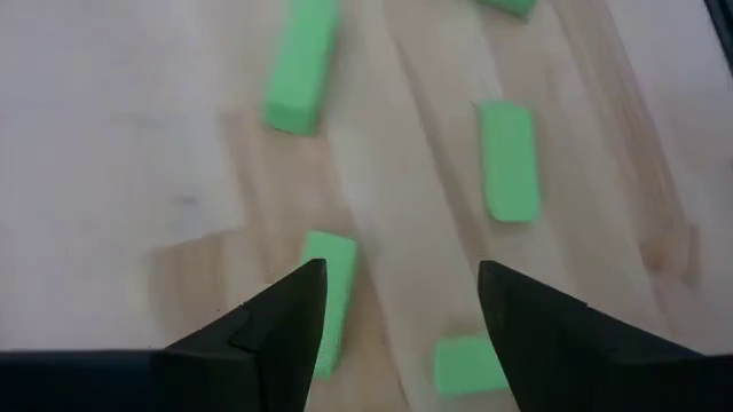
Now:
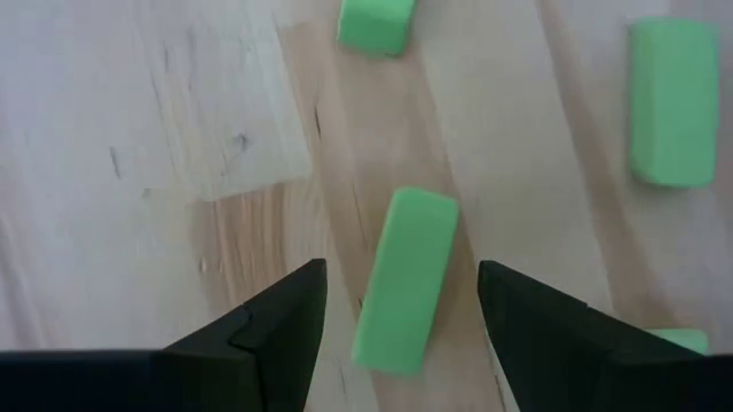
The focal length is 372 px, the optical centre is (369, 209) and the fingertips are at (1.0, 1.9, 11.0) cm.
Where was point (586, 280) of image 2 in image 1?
[462, 301]
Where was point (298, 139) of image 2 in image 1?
[233, 198]
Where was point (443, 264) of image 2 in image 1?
[348, 293]
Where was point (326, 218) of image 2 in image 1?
[258, 261]
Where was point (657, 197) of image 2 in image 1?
[509, 231]
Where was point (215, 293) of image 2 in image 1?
[168, 331]
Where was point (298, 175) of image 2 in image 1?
[234, 226]
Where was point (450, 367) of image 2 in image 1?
[360, 376]
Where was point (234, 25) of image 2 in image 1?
[180, 111]
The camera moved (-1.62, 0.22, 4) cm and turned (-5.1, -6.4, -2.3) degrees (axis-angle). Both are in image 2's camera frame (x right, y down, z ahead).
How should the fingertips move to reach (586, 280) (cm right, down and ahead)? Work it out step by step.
In image 1: (462, 301)
Lens distortion: small
With the camera's turn undone = (462, 301) rotated by (5.1, 6.4, 2.3) degrees = (502, 274)
Parallax in x = 502 - 586 = -84 px
Pixels from centre = 502 - 369 = 133 px
Depth = (focal length * move right - pixels from centre * move ahead) / parallax = (372 * (-1.62) - 133 * 4) / (-84) = (-602.64 - 532) / (-84) = -1134.64 / (-84) = 13.5 cm
Right of the camera = (x - centre x) * depth / focal length = (586 - 369) * 13.5 / 372 = 7.9 cm
Down from the camera = (y - centre y) * depth / focal length = (280 - 209) * 13.5 / 372 = 2.6 cm
Offset = (right, down, depth) - fingertips = (7.9, 2.6, 13.5) - (1.0, 1.9, 11.0) = (6.9, 0.7, 2.5) cm
Between the fingers? no
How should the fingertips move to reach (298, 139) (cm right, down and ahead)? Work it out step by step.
In image 1: (233, 198)
Lens distortion: small
With the camera's turn undone = (233, 198) rotated by (5.1, 6.4, 2.3) degrees = (279, 161)
Parallax in y = 161 - 139 = 22 px
Pixels from centre = 161 - 209 = -48 px
Depth = (focal length * move down - pixels from centre * move ahead) / parallax = (372 * 0.22 - (-48) * 4) / 22 = (81.84 - (-192)) / 22 = 273.84 / 22 = 12.4 cm
Right of the camera = (x - centre x) * depth / focal length = (298 - 369) * 12.4 / 372 = -2.4 cm
Down from the camera = (y - centre y) * depth / focal length = (139 - 209) * 12.4 / 372 = -2.3 cm
Offset = (right, down, depth) - fingertips = (-2.4, -2.3, 12.4) - (1.0, 1.9, 11.0) = (-3.4, -4.2, 1.4) cm
Between the fingers? no
